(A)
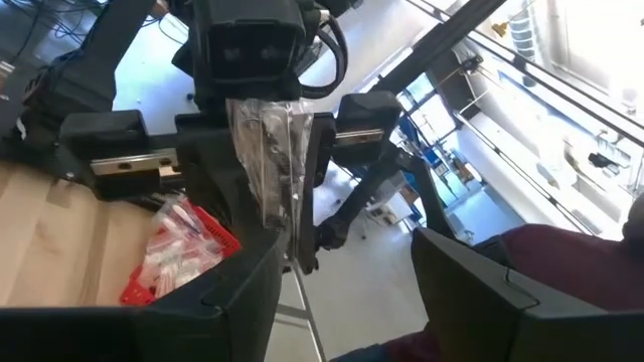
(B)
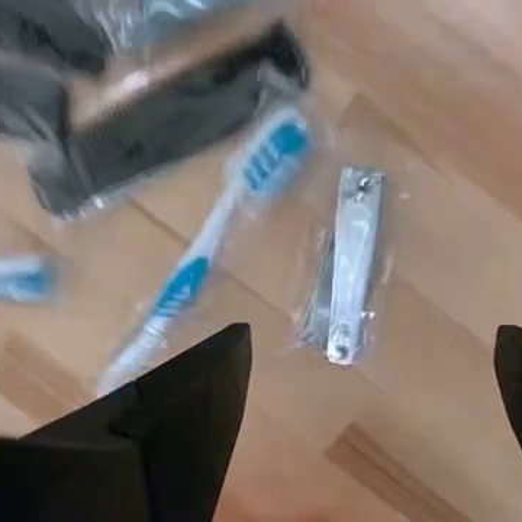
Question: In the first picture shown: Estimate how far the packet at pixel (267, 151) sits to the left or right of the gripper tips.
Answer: Left: 3.4 cm.

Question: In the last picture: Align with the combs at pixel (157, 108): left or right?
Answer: Left.

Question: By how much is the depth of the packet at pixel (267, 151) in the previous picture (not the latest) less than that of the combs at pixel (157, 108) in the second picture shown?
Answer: 4.0 cm.

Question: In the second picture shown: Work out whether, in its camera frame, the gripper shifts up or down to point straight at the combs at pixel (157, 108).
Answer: Up.

